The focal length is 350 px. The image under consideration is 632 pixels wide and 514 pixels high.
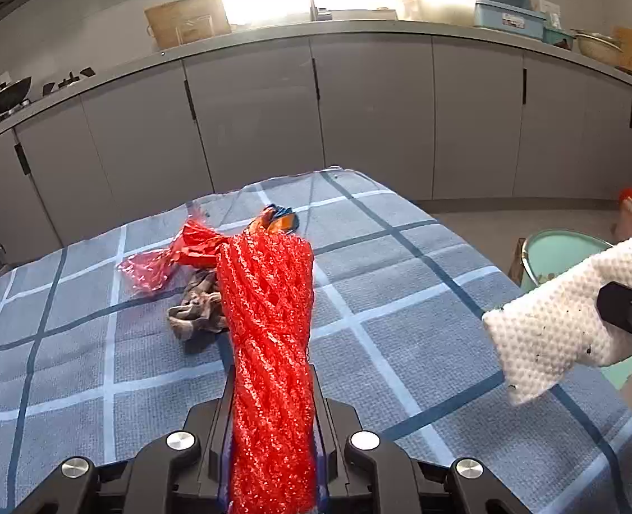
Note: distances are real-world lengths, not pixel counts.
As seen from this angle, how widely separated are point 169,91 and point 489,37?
1163mm

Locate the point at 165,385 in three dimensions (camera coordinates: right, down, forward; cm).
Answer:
(-11.5, 9.8, 23.6)

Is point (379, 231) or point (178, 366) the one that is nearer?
point (178, 366)

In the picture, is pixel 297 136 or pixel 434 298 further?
pixel 297 136

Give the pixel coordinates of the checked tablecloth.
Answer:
[45,371]

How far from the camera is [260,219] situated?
372 mm

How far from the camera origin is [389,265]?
13.41 inches

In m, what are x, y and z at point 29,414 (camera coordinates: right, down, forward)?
(-0.250, 0.135, 0.203)

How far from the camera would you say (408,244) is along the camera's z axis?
36.9cm

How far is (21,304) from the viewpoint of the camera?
13.15 inches

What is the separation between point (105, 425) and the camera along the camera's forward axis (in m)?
0.202

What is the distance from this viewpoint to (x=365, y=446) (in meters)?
0.074

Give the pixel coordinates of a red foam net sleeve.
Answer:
[269, 326]

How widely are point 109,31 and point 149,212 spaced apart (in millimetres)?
1057

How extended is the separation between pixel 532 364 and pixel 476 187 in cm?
138.2

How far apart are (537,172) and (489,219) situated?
0.340 m

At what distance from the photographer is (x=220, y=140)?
1162mm

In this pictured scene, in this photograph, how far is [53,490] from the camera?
4.3 centimetres

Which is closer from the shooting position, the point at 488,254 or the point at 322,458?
the point at 322,458

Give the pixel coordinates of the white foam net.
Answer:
(567, 321)
